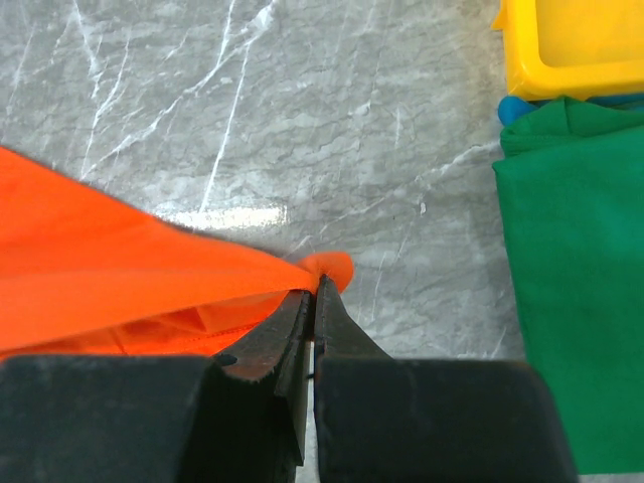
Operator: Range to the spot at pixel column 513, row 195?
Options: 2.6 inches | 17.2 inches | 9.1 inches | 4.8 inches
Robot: 9.1 inches
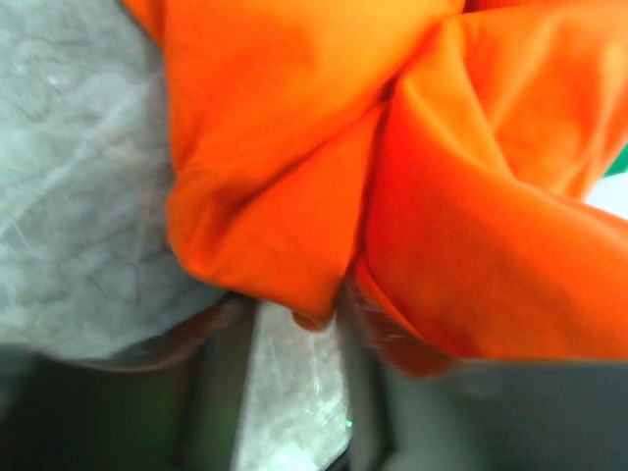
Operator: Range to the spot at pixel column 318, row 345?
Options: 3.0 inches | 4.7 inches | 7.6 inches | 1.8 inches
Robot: 7.6 inches
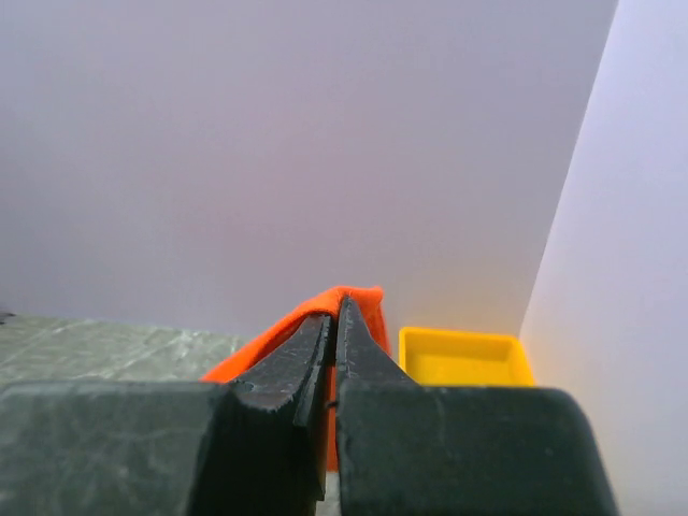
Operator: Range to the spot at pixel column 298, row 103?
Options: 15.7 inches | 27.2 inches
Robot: 27.2 inches
